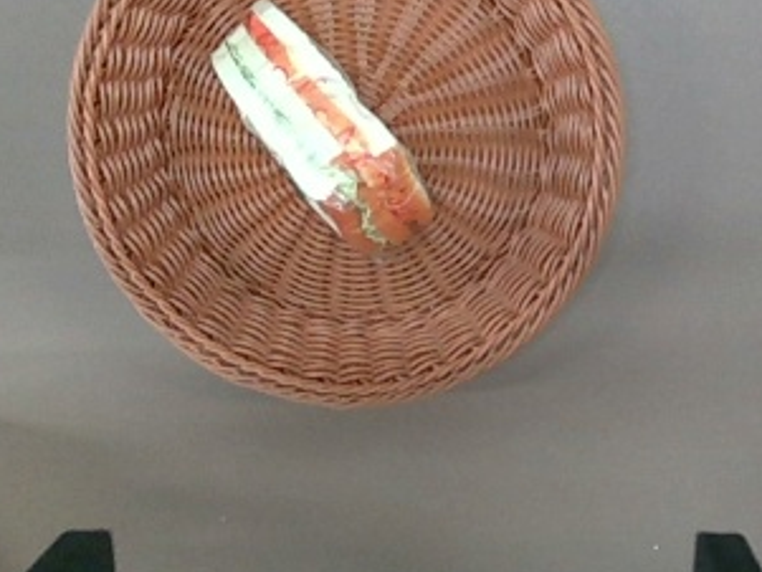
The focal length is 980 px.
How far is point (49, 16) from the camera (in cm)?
55.9
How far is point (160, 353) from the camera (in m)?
0.598
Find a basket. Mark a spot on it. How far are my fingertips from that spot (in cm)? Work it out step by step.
Where the fingertips would meet: pixel (412, 548), depth ≈ 16.3 cm
Basket: pixel (464, 31), depth ≈ 54.9 cm
Ahead = object depth - fingertip depth = 54.9 - 16.3 = 38.6 cm
Right of the fingertips ≈ 0.0 cm
Down from the fingertips ≈ -16.5 cm
Total distance = √(ahead² + right² + down²) = √(38.6² + 0.0² + (-16.5)²) = 42.0 cm
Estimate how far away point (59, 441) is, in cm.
61.0
